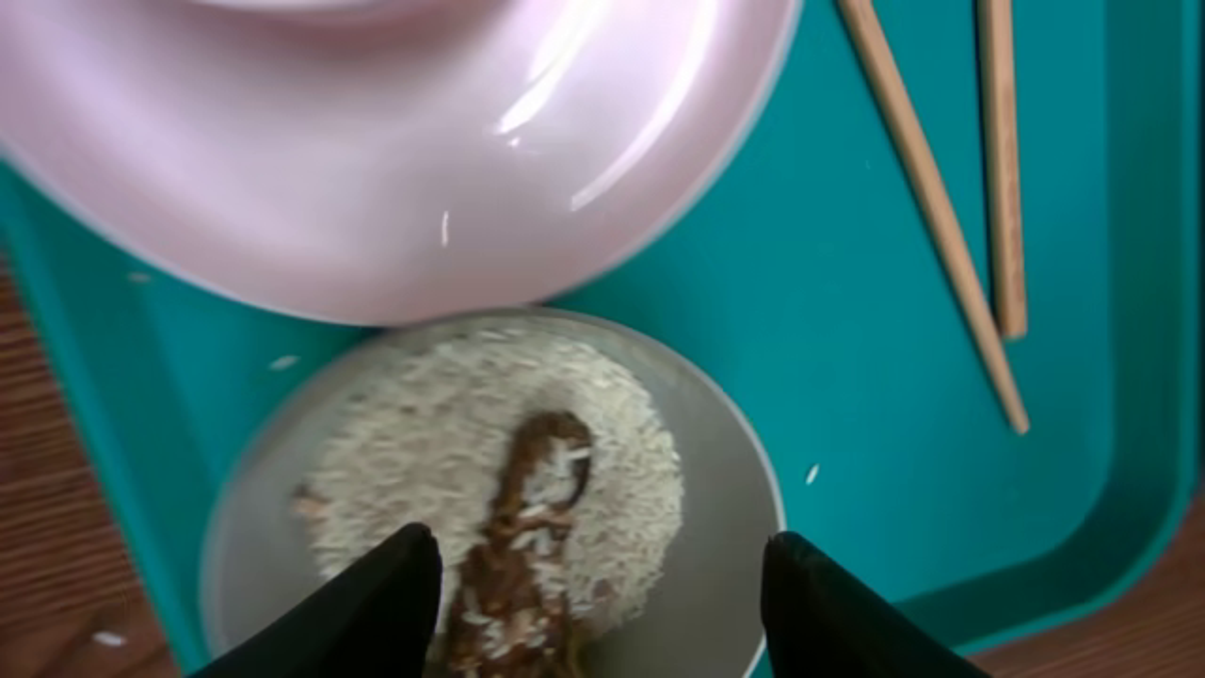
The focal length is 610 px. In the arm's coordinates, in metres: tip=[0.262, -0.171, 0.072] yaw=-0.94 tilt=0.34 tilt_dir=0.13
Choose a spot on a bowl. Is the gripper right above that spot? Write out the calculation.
Bowl: at (691, 637)
Going straight down, the gripper lands at: (563, 447)
Offset right in the picture ~ 0.032 m
Offset up in the picture ~ -0.051 m
Picture right, in the arm's axes = (cos(yaw), sin(yaw)) = (cos(-0.94), sin(-0.94)) = (0.590, -0.808)
Picture up, in the arm's axes = (-sin(yaw), cos(yaw)) = (0.808, 0.590)
Move = offset right * picture right + offset up * picture up = 0.032 * (0.590, -0.808) + (-0.051) * (0.808, 0.590) = (-0.022, -0.056) m
Target = tip + move = (0.262, -0.171) + (-0.022, -0.056) = (0.240, -0.227) m
Distance to move = sqrt((-0.022)**2 + (-0.056)**2) = 0.060 m
Lined up (within 0.02 m)? 0.060 >= 0.02, so no
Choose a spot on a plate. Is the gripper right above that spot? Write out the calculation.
Plate: at (379, 168)
Going straight down, the gripper lands at: (563, 447)
Offset right in the picture ~ -0.043 m
Offset up in the picture ~ 0.065 m
Picture right, in the arm's axes = (cos(yaw), sin(yaw)) = (cos(-0.94), sin(-0.94)) = (0.590, -0.808)
Picture up, in the arm's axes = (-sin(yaw), cos(yaw)) = (0.808, 0.590)
Move = offset right * picture right + offset up * picture up = -0.043 * (0.590, -0.808) + 0.065 * (0.808, 0.590) = (0.027, 0.073) m
Target = tip + move = (0.262, -0.171) + (0.027, 0.073) = (0.289, -0.098) m
Distance to move = sqrt(0.027**2 + 0.073**2) = 0.078 m
Lined up (within 0.02 m)? 0.078 >= 0.02, so no
